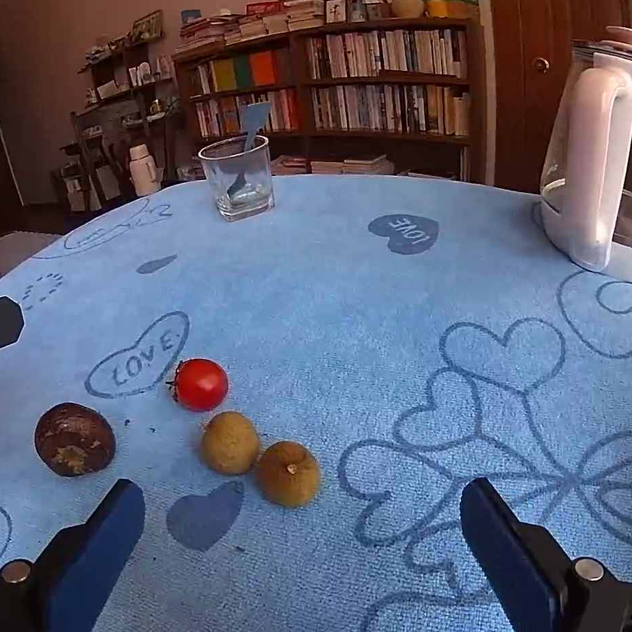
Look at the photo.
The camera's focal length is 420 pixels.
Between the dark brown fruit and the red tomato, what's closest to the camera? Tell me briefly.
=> Should be the dark brown fruit.
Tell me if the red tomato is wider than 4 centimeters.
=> No
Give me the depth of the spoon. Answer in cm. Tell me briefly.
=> The camera is 39.1 centimeters from the spoon.
